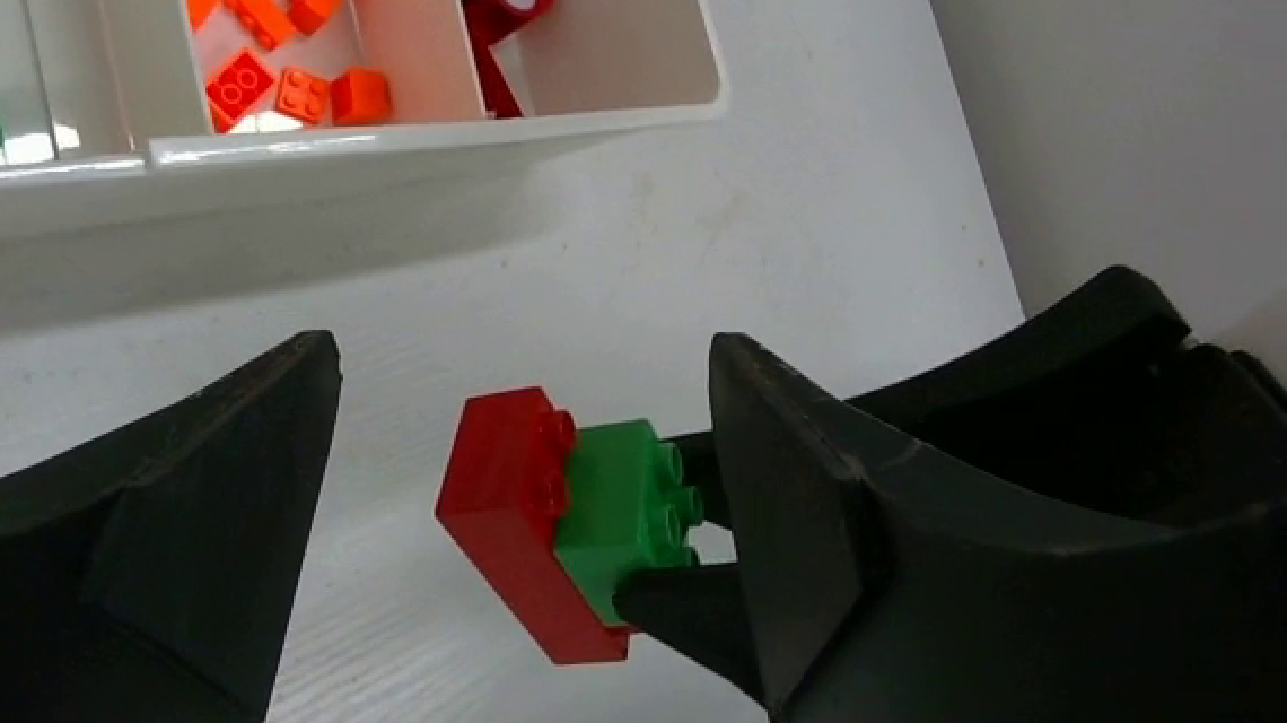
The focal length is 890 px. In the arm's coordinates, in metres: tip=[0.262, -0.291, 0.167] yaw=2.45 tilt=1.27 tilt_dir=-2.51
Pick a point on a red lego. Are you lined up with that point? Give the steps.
Red lego: pixel (502, 507)
Spot straight below the gripper: (226, 429)
Gap right in the picture ≈ 0.015 m
Gap up in the picture ≈ -0.025 m
Picture right, in the arm's axes = (cos(yaw), sin(yaw)) = (cos(2.45), sin(2.45)) = (-0.770, 0.638)
Picture up, in the arm's axes = (-sin(yaw), cos(yaw)) = (-0.638, -0.770)
Move = gap right · picture right + gap up · picture up = 0.015 · (-0.770, 0.638) + (-0.025) · (-0.638, -0.770) = (0.004, 0.029) m
New position = tip + move = (0.262, -0.291) + (0.004, 0.029) = (0.266, -0.262) m
Distance to move = √(0.004² + 0.029²) = 0.029 m
Lined up (within 0.02 m)? 0.029 ≥ 0.02, so no
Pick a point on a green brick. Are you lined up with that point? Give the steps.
Green brick: pixel (626, 523)
Spot straight below the gripper: (226, 429)
Gap right in the picture ≈ 0.039 m
Gap up in the picture ≈ -0.028 m
Picture right, in the arm's axes = (cos(yaw), sin(yaw)) = (cos(2.45), sin(2.45)) = (-0.770, 0.638)
Picture up, in the arm's axes = (-sin(yaw), cos(yaw)) = (-0.638, -0.770)
Move = gap right · picture right + gap up · picture up = 0.039 · (-0.770, 0.638) + (-0.028) · (-0.638, -0.770) = (-0.012, 0.046) m
New position = tip + move = (0.262, -0.291) + (-0.012, 0.046) = (0.250, -0.245) m
Distance to move = √((-0.012)² + 0.046²) = 0.048 m
Lined up (within 0.02 m)? 0.048 ≥ 0.02, so no
